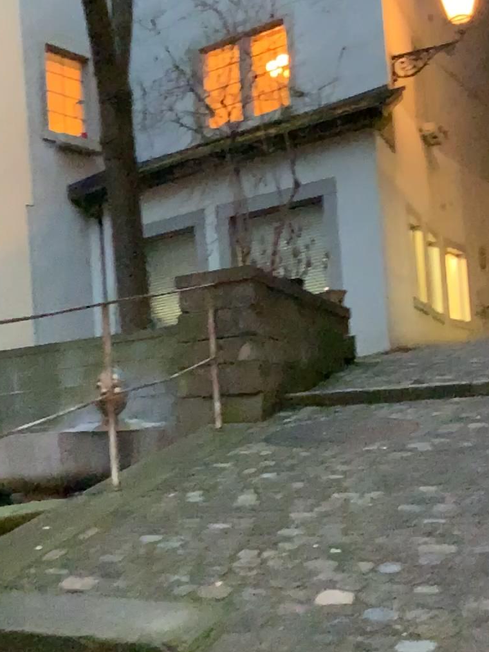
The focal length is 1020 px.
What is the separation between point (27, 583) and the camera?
3.08 meters

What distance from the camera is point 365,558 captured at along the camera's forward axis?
3061 mm

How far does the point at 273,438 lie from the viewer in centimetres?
484

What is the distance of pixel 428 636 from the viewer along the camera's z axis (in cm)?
245

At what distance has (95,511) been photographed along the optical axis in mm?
3885

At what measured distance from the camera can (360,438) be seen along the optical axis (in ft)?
15.2

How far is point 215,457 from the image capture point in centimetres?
459
